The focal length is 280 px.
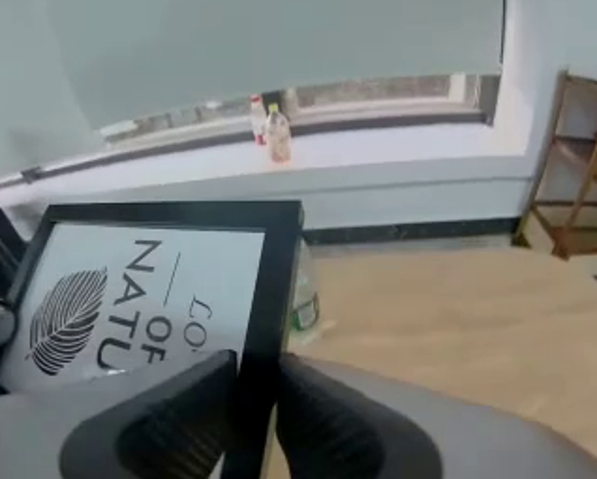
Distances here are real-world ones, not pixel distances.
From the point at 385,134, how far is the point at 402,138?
0.080m

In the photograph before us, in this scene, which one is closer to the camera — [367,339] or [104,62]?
[367,339]

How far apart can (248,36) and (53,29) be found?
914mm

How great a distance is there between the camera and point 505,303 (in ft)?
1.504

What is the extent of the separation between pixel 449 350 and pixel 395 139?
37.42 inches

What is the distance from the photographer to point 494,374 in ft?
1.234

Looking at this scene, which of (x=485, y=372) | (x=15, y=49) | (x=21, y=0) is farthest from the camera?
(x=15, y=49)

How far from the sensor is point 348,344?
445 mm

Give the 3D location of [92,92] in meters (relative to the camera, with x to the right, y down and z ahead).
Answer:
(-0.937, -0.671, 0.999)

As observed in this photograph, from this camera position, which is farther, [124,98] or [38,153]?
[38,153]

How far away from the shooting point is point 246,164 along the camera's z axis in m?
1.124

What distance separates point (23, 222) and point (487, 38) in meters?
2.634

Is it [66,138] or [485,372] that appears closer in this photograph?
[485,372]

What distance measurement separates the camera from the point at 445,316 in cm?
45.9

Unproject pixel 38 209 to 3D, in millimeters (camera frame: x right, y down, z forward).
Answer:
(-1477, -143, 1222)

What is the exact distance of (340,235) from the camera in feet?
4.102

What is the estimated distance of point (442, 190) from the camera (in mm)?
1093

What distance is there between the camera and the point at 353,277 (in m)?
0.543

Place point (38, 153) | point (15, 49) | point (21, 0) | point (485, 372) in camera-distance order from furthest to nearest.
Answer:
point (38, 153) → point (15, 49) → point (21, 0) → point (485, 372)

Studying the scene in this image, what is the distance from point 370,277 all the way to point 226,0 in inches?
41.35

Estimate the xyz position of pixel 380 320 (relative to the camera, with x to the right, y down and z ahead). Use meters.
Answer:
(0.137, 0.134, 0.470)

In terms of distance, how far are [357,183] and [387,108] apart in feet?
1.663

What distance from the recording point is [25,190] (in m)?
1.343
